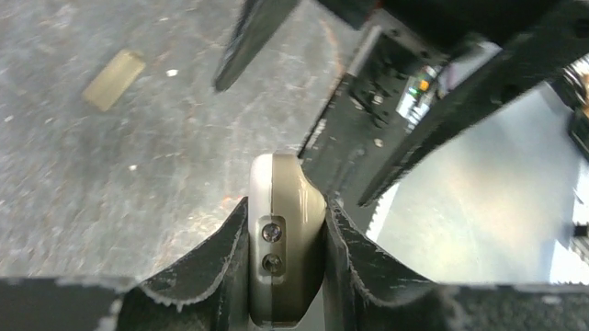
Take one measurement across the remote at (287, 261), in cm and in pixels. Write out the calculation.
Physical span ≈ 4.5 cm
Opposite edges: (287, 154), (287, 327)
Span in pixels = 327 - 154 = 173 px
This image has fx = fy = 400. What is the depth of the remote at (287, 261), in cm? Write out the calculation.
Distance = focal length * physical span / span in pixels = 400 * 4.5 / 173 = 10.4 cm
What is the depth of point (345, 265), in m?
0.084
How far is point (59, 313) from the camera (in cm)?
3.2
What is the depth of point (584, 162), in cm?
76.4
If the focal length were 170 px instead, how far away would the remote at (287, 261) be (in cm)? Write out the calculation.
Distance = focal length * physical span / span in pixels = 170 * 4.5 / 173 = 4.4 cm
